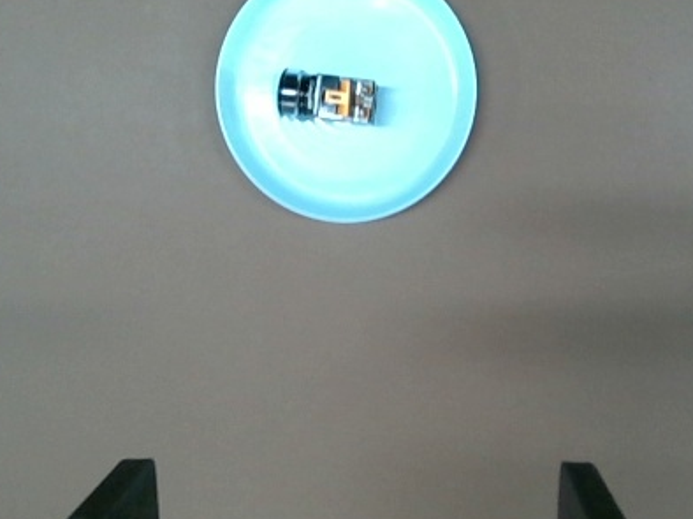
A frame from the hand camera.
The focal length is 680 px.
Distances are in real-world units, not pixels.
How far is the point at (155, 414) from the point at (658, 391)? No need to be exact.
15 in
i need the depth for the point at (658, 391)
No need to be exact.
20 in
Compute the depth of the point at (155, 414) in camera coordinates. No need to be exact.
22 in
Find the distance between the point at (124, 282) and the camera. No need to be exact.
21 in
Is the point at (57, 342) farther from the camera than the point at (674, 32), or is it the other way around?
the point at (57, 342)
